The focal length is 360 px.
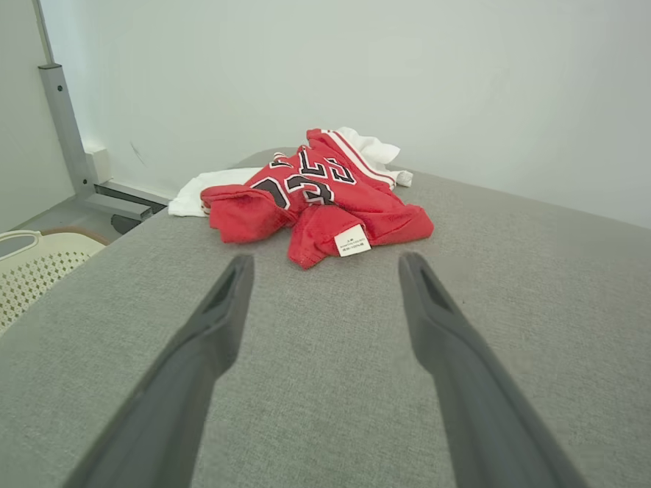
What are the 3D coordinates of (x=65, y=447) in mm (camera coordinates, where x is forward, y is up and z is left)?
(199, -119, 152)

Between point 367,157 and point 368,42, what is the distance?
0.273m

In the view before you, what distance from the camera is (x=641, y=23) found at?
500mm

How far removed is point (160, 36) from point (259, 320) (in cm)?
73.2

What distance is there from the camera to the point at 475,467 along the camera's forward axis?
5.8 cm

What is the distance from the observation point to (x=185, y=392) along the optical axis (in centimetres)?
6.7

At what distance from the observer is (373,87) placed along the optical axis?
652 millimetres

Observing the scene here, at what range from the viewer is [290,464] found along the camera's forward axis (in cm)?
19.6

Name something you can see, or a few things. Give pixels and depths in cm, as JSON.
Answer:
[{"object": "cream basket", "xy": [13, 283], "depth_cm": 61.5}]

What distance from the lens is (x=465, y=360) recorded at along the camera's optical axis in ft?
0.229

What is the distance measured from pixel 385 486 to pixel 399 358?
7.9 cm

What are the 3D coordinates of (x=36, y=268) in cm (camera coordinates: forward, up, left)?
(64.1, -4.5, 52.9)

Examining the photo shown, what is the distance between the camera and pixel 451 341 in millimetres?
74

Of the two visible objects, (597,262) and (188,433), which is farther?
(597,262)

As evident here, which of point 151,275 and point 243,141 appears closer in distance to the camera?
point 151,275

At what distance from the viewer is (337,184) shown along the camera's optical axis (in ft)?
1.143

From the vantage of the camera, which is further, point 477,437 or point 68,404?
point 68,404

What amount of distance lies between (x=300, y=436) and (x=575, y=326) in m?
0.225
